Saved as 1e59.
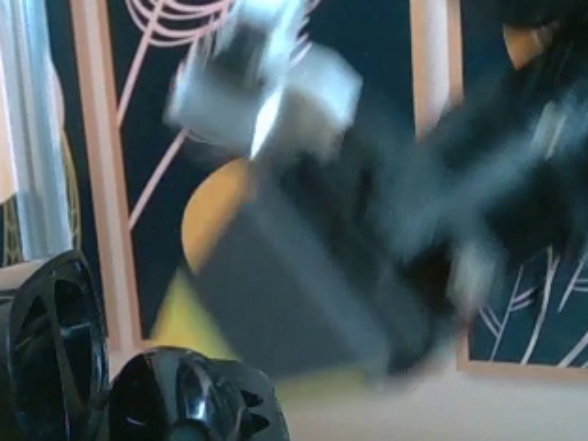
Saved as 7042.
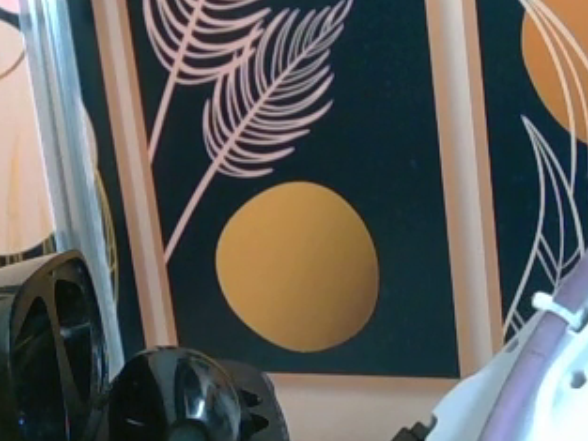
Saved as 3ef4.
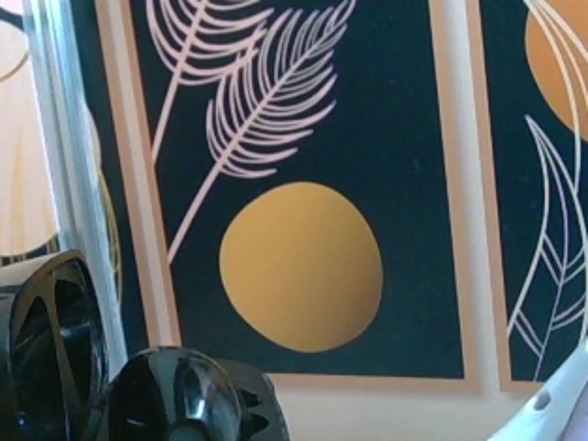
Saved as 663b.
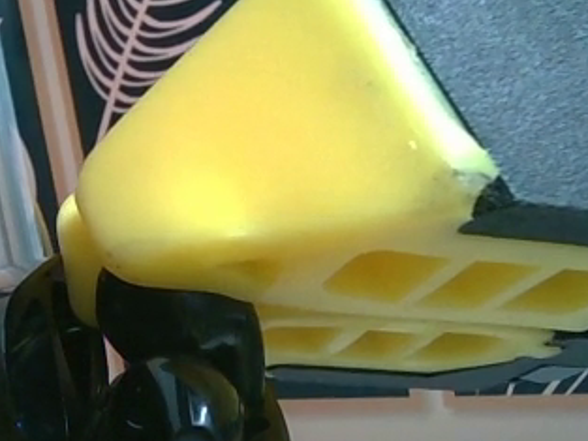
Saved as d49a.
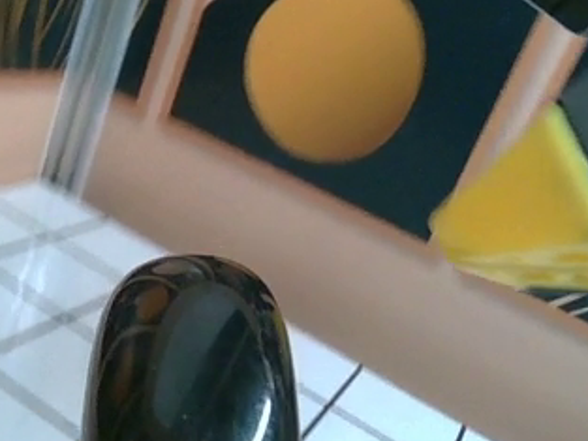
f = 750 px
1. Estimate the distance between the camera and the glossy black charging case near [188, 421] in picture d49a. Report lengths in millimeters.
61 millimeters.
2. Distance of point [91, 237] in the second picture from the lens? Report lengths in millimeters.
840 millimeters.
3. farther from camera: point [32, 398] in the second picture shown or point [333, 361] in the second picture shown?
Point [333, 361] in the second picture shown.
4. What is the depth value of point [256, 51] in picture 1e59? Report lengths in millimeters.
246 millimeters.
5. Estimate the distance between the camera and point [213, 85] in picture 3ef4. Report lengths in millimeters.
776 millimeters.
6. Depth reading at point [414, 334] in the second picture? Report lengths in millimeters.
753 millimeters.
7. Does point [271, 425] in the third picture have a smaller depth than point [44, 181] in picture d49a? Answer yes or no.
Yes.
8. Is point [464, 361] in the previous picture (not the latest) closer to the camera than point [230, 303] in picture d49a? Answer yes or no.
No.
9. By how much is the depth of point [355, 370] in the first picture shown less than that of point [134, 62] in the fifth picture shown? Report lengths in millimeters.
636 millimeters.
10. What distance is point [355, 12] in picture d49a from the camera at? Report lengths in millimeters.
724 millimeters.
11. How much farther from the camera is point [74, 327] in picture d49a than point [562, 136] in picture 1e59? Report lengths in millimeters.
340 millimeters.
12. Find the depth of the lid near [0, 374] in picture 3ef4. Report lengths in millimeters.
64 millimeters.
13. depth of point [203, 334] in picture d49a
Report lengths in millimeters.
68 millimeters.
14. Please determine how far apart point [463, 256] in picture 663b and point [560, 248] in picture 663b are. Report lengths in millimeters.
10 millimeters.
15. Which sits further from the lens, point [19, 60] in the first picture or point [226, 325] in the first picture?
Point [19, 60] in the first picture.
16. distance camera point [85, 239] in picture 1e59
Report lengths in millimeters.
825 millimeters.
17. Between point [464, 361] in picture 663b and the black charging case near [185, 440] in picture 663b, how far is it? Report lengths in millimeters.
60 millimeters.
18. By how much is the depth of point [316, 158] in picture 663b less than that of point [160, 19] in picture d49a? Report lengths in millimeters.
726 millimeters.
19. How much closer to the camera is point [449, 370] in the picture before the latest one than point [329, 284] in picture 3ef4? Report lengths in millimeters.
660 millimeters.
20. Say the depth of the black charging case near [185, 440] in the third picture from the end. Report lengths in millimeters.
62 millimeters.
